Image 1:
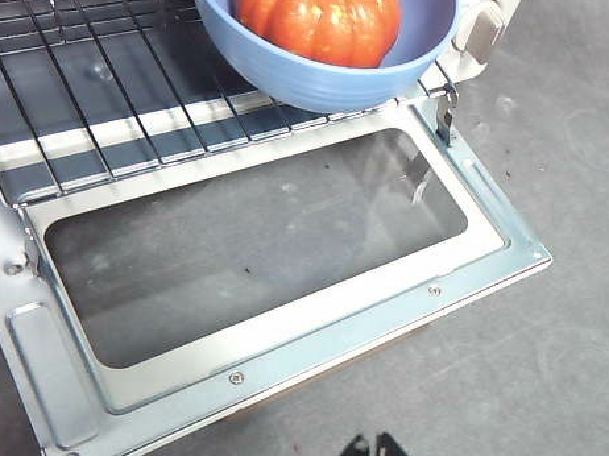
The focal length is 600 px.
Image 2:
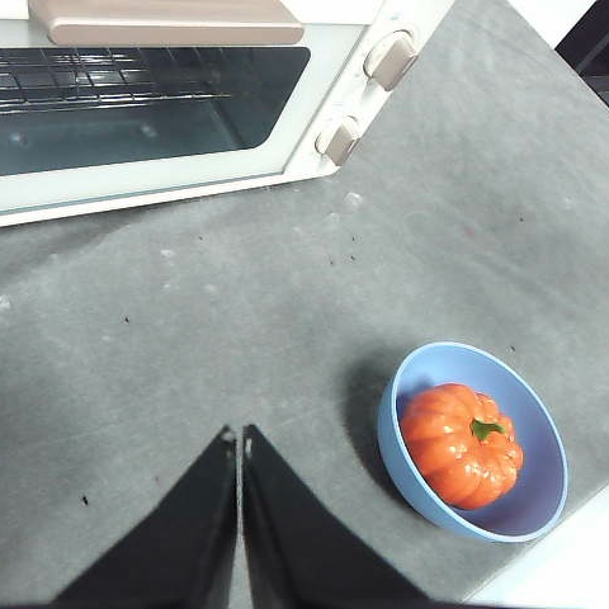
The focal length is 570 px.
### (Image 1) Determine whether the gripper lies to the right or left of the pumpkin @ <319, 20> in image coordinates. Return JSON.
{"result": "right"}

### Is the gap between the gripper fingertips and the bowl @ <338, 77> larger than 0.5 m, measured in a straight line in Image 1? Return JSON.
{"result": false}

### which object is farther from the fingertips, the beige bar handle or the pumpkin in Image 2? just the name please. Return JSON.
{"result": "pumpkin"}

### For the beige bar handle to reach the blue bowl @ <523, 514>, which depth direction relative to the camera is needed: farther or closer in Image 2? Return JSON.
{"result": "farther"}

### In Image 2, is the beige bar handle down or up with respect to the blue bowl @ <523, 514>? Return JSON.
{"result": "up"}

